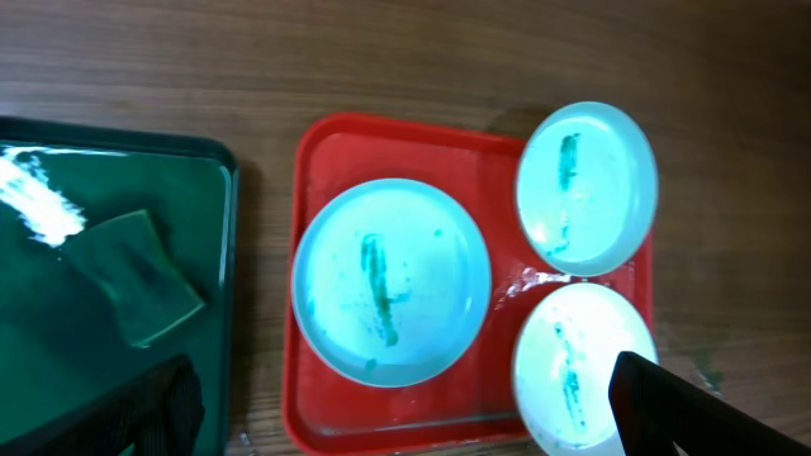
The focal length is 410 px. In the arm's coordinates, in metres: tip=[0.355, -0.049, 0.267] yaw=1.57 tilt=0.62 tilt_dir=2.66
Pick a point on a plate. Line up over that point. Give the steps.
Plate: at (389, 279)
Spot straight below the gripper: (304, 293)
Error right in the image ≈ 0.077 m
Error up in the image ≈ 0.012 m
Image right, in the arm's axes = (cos(yaw), sin(yaw)) = (cos(1.57), sin(1.57)) = (0.001, 1.000)
Image up, in the arm's axes = (-sin(yaw), cos(yaw)) = (-1.000, 0.001)
Move = error right * image right + error up * image up = 0.077 * (0.001, 1.000) + 0.012 * (-1.000, 0.001) = (-0.012, 0.077) m
New position = tip + move = (0.355, -0.049) + (-0.012, 0.077) = (0.343, 0.028) m
Length of the move = sqrt((-0.012)^2 + 0.077^2) = 0.078 m
Lined up before moving (within 0.02 m)? 0.078 >= 0.02, so no
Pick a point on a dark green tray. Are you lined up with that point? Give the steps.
Dark green tray: at (167, 175)
Spot straight below the gripper: (304, 293)
Error right in the image ≈ -0.110 m
Error up in the image ≈ 0.094 m
Image right, in the arm's axes = (cos(yaw), sin(yaw)) = (cos(1.57), sin(1.57)) = (0.001, 1.000)
Image up, in the arm's axes = (-sin(yaw), cos(yaw)) = (-1.000, 0.001)
Move = error right * image right + error up * image up = -0.110 * (0.001, 1.000) + 0.094 * (-1.000, 0.001) = (-0.094, -0.110) m
New position = tip + move = (0.355, -0.049) + (-0.094, -0.110) = (0.261, -0.159) m
Length of the move = sqrt((-0.094)^2 + (-0.110)^2) = 0.145 m
Lined up (within 0.02 m)? 0.145 >= 0.02, so no
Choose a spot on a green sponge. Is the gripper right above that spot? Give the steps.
Green sponge: at (114, 252)
Spot straight below the gripper: (304, 293)
Error right in the image ≈ -0.143 m
Error up in the image ≈ 0.032 m
Image right, in the arm's axes = (cos(yaw), sin(yaw)) = (cos(1.57), sin(1.57)) = (0.001, 1.000)
Image up, in the arm's axes = (-sin(yaw), cos(yaw)) = (-1.000, 0.001)
Move = error right * image right + error up * image up = -0.143 * (0.001, 1.000) + 0.032 * (-1.000, 0.001) = (-0.032, -0.143) m
New position = tip + move = (0.355, -0.049) + (-0.032, -0.143) = (0.323, -0.192) m
Length of the move = sqrt((-0.032)^2 + (-0.143)^2) = 0.147 m
Lined up (within 0.02 m)? 0.147 >= 0.02, so no
